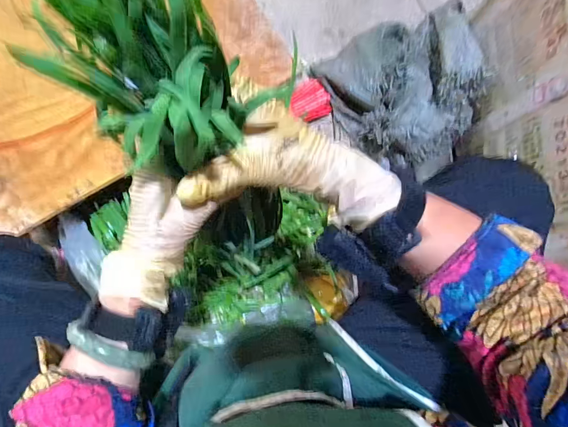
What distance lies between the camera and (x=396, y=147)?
81.6 cm

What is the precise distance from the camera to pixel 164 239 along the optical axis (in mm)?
265

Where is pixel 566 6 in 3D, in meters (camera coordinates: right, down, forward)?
(0.437, -0.320, 0.575)

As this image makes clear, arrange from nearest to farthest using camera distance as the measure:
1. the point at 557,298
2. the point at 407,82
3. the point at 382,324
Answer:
1. the point at 557,298
2. the point at 382,324
3. the point at 407,82

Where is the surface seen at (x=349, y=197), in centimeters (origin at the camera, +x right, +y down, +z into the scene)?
(5.1, -1.2, 27.5)

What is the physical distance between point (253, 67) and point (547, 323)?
561 mm

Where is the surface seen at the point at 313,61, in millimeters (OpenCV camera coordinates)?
(71, -370, 865)

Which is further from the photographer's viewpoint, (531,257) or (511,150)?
(511,150)

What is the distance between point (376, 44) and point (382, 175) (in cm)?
70.0

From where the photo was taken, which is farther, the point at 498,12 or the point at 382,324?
the point at 498,12

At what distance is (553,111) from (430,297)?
0.513 meters

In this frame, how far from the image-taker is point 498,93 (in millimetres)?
760

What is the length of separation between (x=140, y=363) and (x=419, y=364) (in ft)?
0.873

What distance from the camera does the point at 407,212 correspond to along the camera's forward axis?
0.281 metres

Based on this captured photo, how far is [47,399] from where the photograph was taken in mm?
227

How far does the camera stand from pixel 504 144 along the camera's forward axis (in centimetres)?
72.7

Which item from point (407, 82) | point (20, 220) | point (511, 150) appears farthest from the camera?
point (407, 82)

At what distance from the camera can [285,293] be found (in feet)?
1.942

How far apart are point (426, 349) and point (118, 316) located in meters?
0.289

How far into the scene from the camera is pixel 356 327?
404 millimetres

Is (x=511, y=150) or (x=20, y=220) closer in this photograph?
(x=20, y=220)

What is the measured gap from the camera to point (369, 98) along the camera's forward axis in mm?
798

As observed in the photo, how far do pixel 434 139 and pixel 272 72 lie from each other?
0.384m
